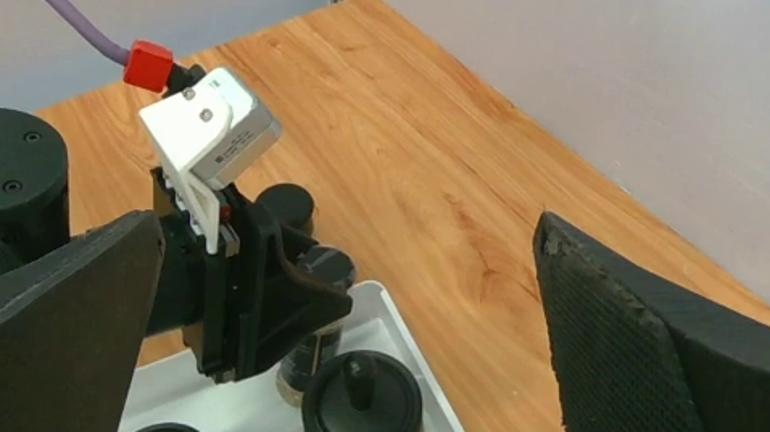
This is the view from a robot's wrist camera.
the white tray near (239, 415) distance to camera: 46.3 cm
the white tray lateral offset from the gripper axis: Left by 8.0 cm
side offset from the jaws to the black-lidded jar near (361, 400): Right by 0.3 cm
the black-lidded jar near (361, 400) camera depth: 34.1 cm
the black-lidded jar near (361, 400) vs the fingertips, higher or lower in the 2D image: Lower
